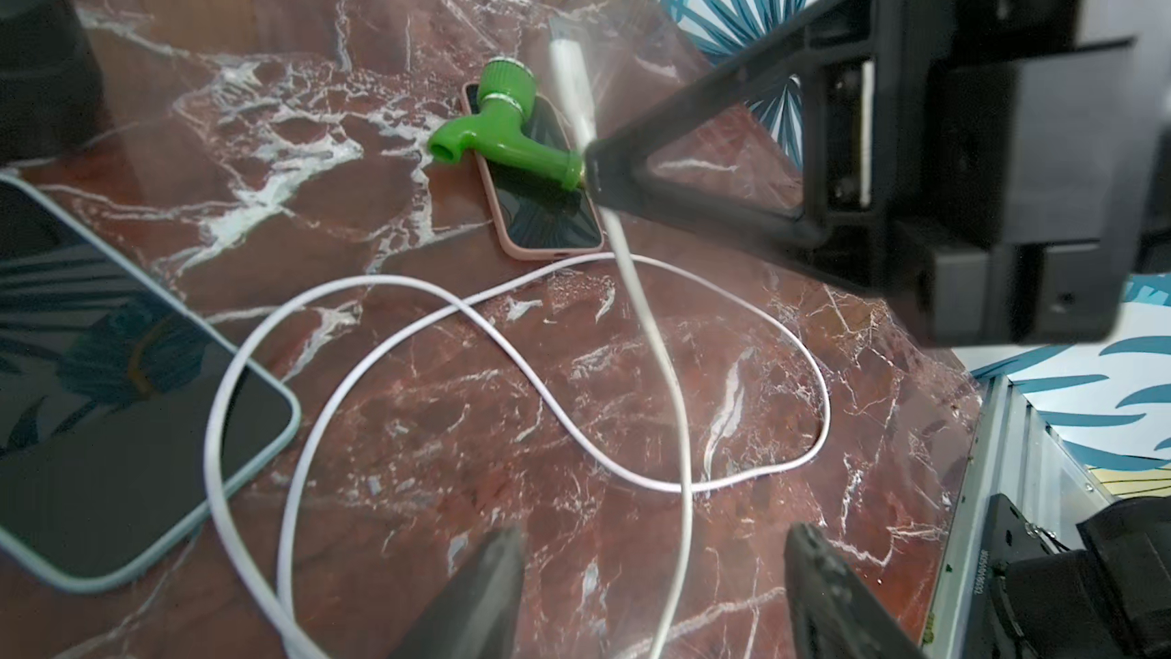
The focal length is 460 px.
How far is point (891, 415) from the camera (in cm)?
41.7
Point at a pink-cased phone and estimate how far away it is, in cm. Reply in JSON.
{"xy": [513, 247], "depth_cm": 29.0}
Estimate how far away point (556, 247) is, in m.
0.31
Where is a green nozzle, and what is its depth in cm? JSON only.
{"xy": [490, 130], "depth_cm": 30.4}
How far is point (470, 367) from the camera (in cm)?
24.4
